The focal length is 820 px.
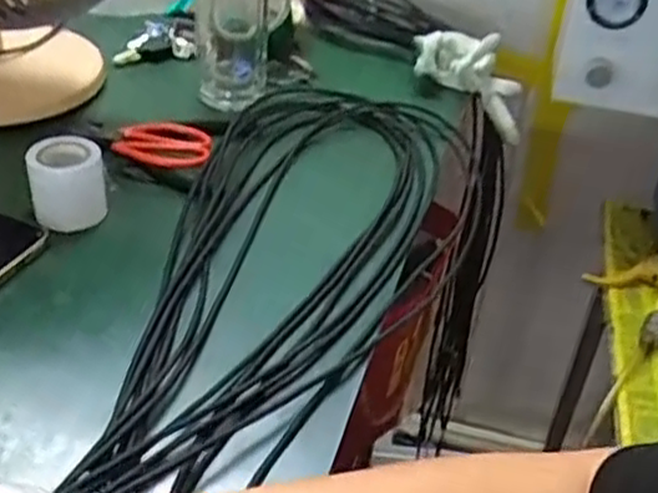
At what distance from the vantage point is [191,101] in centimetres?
78.7

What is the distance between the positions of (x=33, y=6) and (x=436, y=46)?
0.389 meters

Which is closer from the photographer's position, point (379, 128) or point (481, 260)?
point (379, 128)

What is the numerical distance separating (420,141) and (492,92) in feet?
0.546

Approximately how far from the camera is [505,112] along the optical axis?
851 mm

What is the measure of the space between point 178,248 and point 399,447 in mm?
936

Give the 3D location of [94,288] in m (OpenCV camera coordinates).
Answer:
(-0.157, 0.028, 0.548)

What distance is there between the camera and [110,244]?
1.887ft

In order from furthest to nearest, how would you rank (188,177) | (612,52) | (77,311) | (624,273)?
(624,273), (612,52), (188,177), (77,311)

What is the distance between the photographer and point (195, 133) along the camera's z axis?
0.692 metres

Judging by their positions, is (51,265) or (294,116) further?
(294,116)

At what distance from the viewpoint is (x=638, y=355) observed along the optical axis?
31.25 inches

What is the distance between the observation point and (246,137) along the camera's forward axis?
72.3 centimetres

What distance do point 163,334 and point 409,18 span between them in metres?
0.521

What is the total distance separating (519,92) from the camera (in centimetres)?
86.4

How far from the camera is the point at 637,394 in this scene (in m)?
0.759

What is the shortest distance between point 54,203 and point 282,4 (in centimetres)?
40.5

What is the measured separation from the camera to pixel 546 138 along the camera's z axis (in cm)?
106.4

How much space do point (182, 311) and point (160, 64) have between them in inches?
15.46

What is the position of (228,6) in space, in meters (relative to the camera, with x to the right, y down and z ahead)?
(-0.101, -0.240, 0.821)

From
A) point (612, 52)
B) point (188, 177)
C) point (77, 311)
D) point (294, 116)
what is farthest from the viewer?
point (612, 52)

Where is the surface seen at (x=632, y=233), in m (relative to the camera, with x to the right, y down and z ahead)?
(0.363, -0.016, 0.973)

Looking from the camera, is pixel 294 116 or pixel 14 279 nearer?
pixel 14 279
